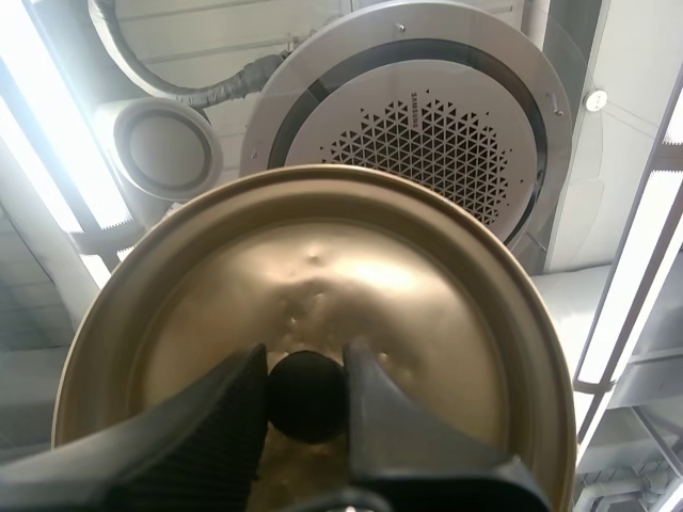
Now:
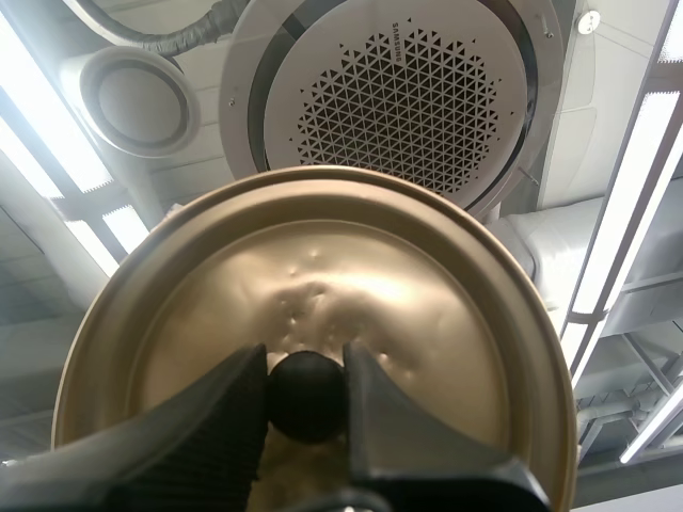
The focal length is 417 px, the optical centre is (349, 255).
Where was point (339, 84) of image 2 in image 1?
[358, 144]
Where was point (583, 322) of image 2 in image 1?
[589, 392]
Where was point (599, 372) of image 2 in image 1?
[606, 446]
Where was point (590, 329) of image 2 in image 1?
[597, 399]
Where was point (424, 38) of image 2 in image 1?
[440, 108]
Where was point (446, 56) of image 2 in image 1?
[460, 125]
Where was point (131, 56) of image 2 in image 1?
[165, 106]
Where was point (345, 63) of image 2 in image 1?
[364, 126]
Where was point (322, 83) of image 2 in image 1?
[341, 142]
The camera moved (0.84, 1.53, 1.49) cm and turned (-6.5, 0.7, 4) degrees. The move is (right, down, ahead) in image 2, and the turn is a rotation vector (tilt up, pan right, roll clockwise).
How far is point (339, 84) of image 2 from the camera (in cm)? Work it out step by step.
Match in image 1: (358, 144)
Lens distortion: small
With the camera's turn undone = (358, 144) rotated by (6.5, -0.7, -4) degrees = (343, 91)
Disparity in y = 91 - 84 = 7 px, too small to triangulate
Depth: about 101.9 cm
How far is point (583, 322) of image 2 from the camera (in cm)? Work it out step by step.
Match in image 1: (589, 392)
Lens distortion: small
With the camera's turn undone = (589, 392) rotated by (6.5, -0.7, -4) degrees = (583, 324)
Disparity in y = 324 - 322 = 2 px, too small to triangulate
Depth: about 185.2 cm
